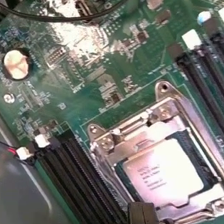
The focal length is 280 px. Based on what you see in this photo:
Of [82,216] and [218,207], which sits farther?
[82,216]

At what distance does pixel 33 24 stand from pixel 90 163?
0.10 m

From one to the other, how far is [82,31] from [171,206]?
12.8cm

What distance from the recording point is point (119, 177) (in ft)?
0.64

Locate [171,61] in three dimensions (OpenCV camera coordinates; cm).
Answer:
(3.5, -3.0, 16.8)

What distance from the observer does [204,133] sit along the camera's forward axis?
6.61 inches

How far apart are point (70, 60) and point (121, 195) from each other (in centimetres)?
10.1

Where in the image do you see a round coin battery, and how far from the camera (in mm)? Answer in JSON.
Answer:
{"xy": [16, 63], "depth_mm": 199}

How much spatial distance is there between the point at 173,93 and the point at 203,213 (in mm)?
81

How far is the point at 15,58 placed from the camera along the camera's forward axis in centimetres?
19.8

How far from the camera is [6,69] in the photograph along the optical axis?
20.2 centimetres

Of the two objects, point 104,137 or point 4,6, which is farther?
point 104,137

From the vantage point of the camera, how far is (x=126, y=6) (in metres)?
0.17

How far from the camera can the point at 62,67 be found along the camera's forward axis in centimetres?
19.3

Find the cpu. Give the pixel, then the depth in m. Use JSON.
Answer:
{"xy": [166, 172], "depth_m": 0.177}

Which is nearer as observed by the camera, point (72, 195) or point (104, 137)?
point (104, 137)

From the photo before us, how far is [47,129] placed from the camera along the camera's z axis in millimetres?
210

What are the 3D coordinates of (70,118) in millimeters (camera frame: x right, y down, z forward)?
(-30, 5, 201)

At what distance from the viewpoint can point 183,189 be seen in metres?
0.18
